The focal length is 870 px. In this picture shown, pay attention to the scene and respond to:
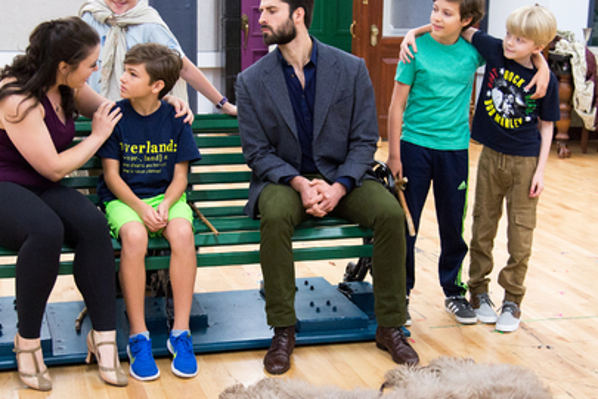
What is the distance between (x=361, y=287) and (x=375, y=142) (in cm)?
61

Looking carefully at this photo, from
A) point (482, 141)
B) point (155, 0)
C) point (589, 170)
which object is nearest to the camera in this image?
point (482, 141)

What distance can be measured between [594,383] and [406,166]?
100cm

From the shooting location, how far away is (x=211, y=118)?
132 inches

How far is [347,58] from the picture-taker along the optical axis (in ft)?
10.0

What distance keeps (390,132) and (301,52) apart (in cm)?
44

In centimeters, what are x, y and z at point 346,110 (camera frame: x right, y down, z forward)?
(16, -31, 303)

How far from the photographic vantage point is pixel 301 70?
10.0ft

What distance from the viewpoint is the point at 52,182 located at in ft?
9.17

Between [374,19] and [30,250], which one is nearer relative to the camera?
[30,250]

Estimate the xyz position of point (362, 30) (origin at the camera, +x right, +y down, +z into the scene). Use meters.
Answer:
(0.56, -1.50, 7.82)

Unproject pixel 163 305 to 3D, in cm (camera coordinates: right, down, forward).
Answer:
(-49, 38, 312)

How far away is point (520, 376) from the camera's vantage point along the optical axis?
2501 mm

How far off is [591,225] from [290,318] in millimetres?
2655

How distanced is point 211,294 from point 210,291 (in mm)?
188

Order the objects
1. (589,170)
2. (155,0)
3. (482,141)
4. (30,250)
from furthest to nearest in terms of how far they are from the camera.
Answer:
(589,170)
(155,0)
(482,141)
(30,250)

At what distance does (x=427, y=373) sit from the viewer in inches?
103

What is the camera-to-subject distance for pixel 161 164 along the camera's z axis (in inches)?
114

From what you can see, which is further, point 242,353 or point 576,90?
point 576,90

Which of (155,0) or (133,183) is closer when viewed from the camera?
(133,183)

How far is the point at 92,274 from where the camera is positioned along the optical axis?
8.52 ft

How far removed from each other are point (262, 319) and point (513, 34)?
1.34 meters

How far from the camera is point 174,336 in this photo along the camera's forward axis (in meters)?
2.76
